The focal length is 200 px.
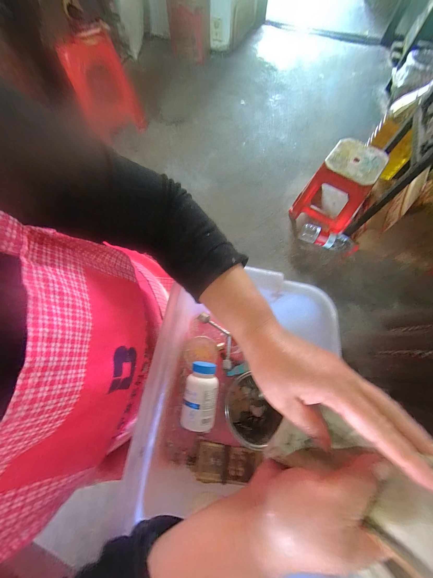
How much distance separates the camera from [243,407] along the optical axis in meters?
0.404

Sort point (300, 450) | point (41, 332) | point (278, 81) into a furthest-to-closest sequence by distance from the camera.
point (278, 81), point (300, 450), point (41, 332)

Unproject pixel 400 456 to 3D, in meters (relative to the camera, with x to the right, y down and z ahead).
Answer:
(0.125, 0.114, 0.134)

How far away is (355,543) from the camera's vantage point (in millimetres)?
128

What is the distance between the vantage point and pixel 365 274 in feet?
3.676

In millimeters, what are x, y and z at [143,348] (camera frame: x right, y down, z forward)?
(-91, 74, 245)

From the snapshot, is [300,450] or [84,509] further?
[84,509]

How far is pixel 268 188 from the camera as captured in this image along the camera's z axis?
1.318 meters

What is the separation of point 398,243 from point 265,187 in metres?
0.813

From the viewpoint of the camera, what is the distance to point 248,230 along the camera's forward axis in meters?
1.241

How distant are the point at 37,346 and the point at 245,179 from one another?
4.854 ft

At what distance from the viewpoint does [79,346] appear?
14.9 centimetres

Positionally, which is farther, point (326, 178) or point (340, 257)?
point (340, 257)

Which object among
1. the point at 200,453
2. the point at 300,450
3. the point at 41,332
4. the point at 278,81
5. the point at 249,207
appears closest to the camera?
the point at 41,332

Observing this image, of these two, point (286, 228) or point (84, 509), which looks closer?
point (84, 509)

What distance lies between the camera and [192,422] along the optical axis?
0.346 metres

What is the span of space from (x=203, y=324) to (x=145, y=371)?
226 millimetres

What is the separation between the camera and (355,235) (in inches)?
42.70

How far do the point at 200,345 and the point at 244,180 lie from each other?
1.271 metres

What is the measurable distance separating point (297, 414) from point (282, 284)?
18.9cm

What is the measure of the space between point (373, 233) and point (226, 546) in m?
1.298

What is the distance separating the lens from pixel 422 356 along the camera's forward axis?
50.4cm

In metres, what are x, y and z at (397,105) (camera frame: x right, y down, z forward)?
(0.951, -0.968, 1.033)
